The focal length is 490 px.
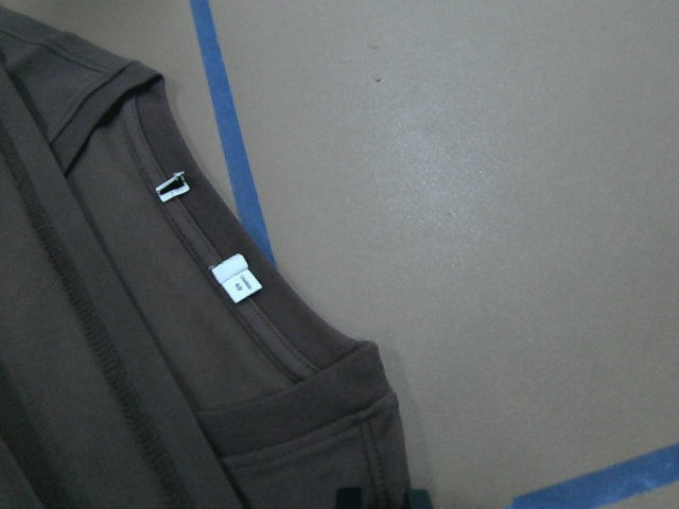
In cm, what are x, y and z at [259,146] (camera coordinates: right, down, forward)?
(-3.8, -4.9, 22.6)

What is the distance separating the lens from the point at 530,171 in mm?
208

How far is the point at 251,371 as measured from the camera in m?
0.183

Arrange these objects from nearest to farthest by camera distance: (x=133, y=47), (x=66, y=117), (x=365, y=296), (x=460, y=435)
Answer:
(x=460, y=435), (x=365, y=296), (x=66, y=117), (x=133, y=47)

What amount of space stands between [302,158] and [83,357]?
0.399ft

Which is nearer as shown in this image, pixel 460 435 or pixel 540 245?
pixel 460 435

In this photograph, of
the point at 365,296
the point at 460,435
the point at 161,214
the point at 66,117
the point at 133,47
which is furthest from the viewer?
the point at 133,47

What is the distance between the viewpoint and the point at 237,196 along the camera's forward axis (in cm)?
21.6

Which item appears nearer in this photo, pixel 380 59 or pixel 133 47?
pixel 380 59

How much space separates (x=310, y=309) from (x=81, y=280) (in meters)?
0.098

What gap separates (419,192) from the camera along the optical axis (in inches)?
8.22

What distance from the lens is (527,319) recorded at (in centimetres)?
18.2

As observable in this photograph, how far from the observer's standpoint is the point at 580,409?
0.168 metres

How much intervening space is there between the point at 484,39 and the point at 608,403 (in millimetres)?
174

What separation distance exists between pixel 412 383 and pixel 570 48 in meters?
0.177

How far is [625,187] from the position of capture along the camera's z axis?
0.660 feet

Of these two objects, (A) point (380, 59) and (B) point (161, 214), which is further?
(A) point (380, 59)

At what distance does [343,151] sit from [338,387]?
0.105 m

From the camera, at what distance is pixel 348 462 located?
16.6 cm

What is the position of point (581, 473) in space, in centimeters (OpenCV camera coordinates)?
(7.9, 7.2, 16.0)

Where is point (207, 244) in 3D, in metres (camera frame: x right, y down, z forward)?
(-0.056, -0.004, 0.206)

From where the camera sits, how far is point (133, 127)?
0.236 meters

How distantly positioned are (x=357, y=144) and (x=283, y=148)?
34 mm
